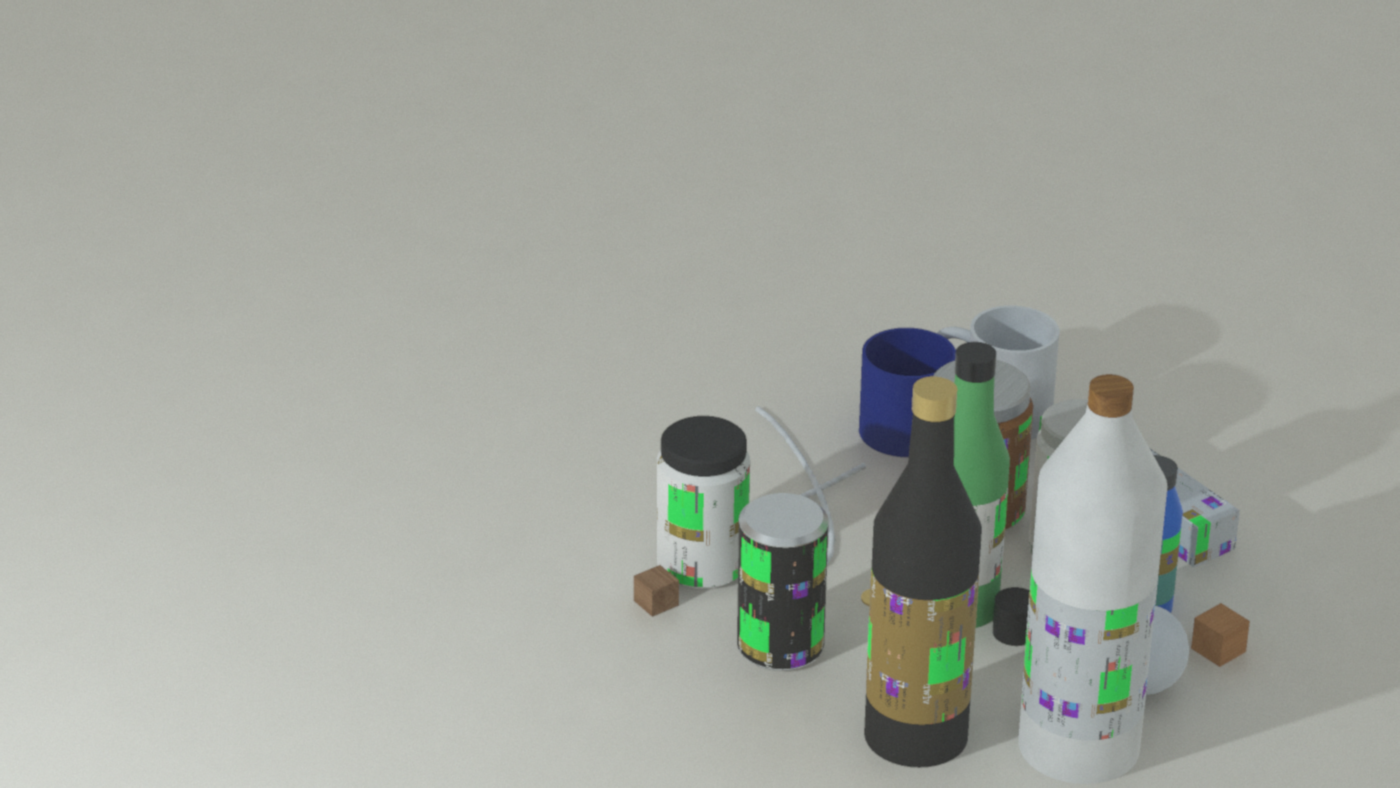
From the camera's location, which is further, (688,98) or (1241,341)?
(688,98)

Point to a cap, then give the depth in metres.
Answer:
(1011, 616), 2.470 metres

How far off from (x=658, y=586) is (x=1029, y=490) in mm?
343

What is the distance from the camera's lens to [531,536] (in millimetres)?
2599

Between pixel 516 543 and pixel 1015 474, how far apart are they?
39.6 centimetres

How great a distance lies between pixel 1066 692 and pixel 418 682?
1.593 ft

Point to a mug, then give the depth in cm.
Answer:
(895, 382), 265.8 cm

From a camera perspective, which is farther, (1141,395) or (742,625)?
(1141,395)

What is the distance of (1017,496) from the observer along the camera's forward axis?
2593 mm

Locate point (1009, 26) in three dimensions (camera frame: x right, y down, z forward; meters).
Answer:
(0.316, -0.375, 3.351)

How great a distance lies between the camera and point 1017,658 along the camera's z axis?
2.47 metres

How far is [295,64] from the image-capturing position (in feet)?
10.73

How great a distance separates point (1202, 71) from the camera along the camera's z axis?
3.27m

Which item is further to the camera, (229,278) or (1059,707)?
(229,278)

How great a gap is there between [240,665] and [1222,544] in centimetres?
76.8

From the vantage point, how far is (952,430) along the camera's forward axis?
7.352 feet

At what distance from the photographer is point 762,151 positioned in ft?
10.26

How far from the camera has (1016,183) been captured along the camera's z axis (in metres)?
3.08

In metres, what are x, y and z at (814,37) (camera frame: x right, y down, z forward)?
(0.116, -0.361, 3.328)
